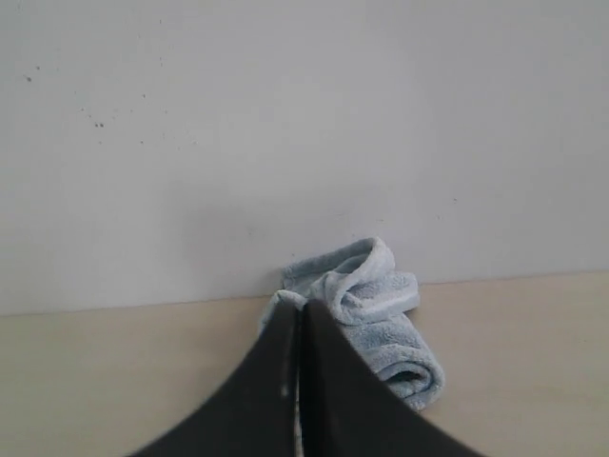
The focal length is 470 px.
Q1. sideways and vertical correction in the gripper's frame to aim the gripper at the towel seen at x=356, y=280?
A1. In the gripper's frame, pointing the fingers straight at the towel seen at x=356, y=280 calls for a shift of 6.7 cm right and 19.6 cm down.

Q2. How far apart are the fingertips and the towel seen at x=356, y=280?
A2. The distance from the fingertips to the towel is 43.2 cm.

